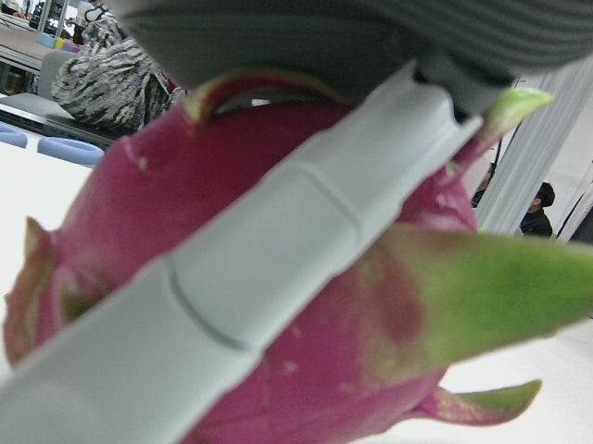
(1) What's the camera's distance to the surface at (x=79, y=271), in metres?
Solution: 0.093 metres
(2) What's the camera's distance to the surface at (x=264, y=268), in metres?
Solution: 0.062 metres
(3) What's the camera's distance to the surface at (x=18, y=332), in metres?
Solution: 0.101 metres
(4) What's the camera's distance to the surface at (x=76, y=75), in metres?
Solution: 0.917 metres
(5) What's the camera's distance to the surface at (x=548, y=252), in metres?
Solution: 0.087 metres
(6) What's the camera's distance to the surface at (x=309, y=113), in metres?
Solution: 0.093 metres
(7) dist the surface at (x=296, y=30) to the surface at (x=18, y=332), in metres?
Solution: 0.093 metres
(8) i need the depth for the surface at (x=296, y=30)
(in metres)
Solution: 0.080 metres
